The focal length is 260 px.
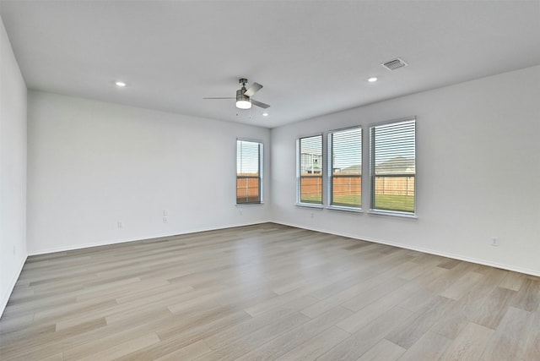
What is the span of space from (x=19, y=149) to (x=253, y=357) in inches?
159

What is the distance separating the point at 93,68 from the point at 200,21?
77.4 inches

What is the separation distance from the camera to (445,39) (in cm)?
274

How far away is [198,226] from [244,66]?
4.01m

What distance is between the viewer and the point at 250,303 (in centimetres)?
266

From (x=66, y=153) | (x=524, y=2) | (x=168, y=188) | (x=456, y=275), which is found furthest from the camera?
(x=168, y=188)

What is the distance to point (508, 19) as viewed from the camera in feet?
7.91

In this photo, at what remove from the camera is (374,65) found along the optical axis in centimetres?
338

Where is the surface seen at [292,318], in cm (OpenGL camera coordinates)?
(20, -124, -236)

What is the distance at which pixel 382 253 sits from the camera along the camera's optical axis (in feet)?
14.5

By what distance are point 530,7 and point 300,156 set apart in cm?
488

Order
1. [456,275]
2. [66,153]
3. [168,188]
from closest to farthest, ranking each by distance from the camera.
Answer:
[456,275]
[66,153]
[168,188]

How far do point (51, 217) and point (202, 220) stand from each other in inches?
109

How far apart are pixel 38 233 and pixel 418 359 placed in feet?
18.1

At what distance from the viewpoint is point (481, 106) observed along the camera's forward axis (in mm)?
3840

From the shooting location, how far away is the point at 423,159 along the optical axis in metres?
4.47

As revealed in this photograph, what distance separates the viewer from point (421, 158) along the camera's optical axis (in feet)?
14.7

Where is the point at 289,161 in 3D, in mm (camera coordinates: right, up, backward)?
(529, 495, -6996)

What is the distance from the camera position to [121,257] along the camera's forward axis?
13.7 feet

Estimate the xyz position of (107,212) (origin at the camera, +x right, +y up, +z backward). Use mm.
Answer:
(-3086, -609, -4984)

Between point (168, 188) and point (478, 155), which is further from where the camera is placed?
point (168, 188)

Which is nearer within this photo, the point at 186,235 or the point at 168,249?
the point at 168,249

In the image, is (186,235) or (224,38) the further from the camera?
(186,235)
